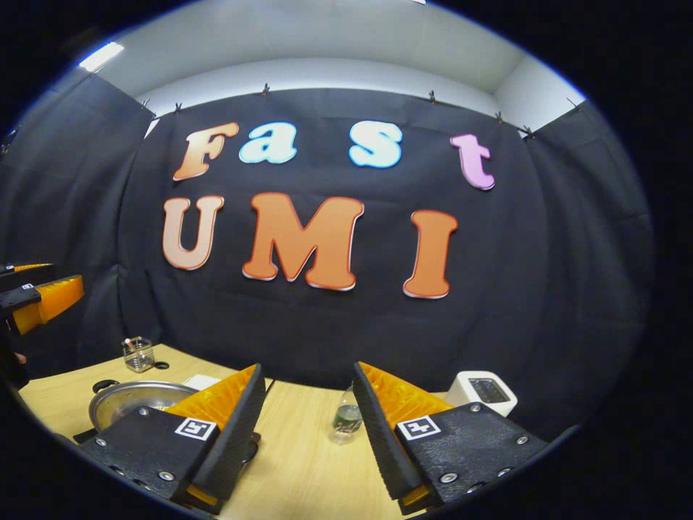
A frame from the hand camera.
- Judging from the image, how far is the spot at pixel (424, 215) from the spot at pixel (474, 294)?
[A] 58.9cm
[B] 16.9cm
[C] 109.9cm
[D] 31.6cm
- D
- Depth estimate for the spot at pixel (118, 287), please.
[A] 30.0cm
[B] 64.9cm
- B
- How far away from the viewer does the spot at pixel (205, 166) sit?
[A] 74.1cm
[B] 238.2cm
[C] 132.9cm
- A
- Give me the depth of the spot at pixel (323, 214).
[A] 70.0cm
[B] 47.2cm
- A
- how far away is the spot at pixel (205, 166) from the spot at pixel (196, 261)
[A] 26.8cm
[B] 16.7cm
[C] 69.2cm
[D] 43.1cm
- D
